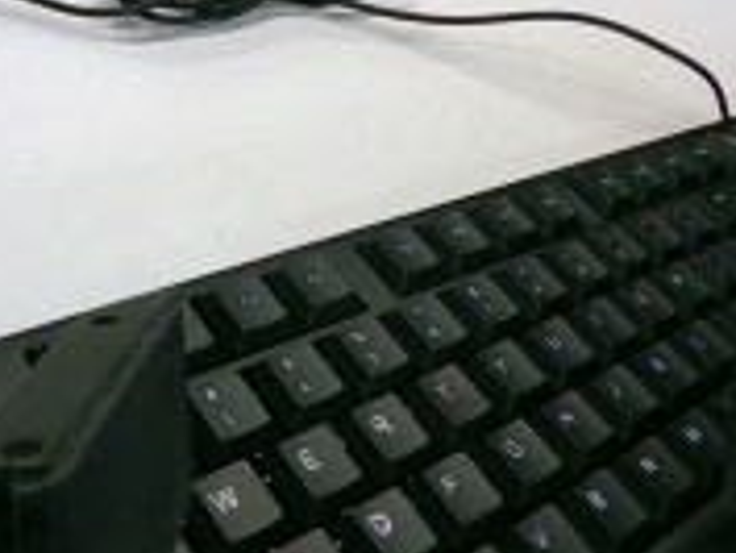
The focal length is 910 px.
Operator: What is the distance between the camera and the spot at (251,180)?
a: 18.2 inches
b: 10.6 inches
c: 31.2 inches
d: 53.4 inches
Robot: b
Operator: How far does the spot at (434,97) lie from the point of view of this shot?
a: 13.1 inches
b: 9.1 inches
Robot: a
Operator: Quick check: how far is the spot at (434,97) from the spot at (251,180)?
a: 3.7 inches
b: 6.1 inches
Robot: a
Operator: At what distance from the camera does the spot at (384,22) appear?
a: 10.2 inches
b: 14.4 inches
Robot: b
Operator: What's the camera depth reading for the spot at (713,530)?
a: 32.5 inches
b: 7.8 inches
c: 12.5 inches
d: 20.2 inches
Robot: b
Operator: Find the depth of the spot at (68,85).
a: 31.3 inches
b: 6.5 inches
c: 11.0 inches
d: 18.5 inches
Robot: c
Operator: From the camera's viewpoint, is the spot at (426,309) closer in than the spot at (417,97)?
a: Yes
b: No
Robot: a
